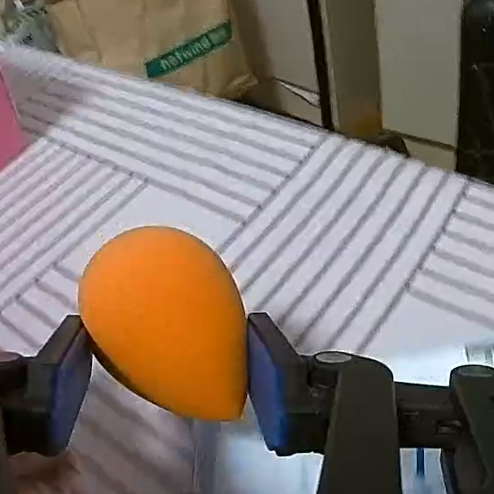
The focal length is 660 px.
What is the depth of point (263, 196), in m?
0.266
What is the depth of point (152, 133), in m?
0.319
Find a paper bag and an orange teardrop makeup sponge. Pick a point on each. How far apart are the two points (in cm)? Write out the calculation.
Paper bag: at (160, 22), depth ≈ 106.4 cm
Orange teardrop makeup sponge: at (160, 303), depth ≈ 14.3 cm
Offset across the image ≈ 29.6 cm
Depth offset = 106.4 - 14.3 = 92.1 cm
Straight-line distance = sqrt(offset across the image^2 + depth offset^2) = sqrt(29.6^2 + 92.1^2) = 96.7 cm
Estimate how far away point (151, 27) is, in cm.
106.1
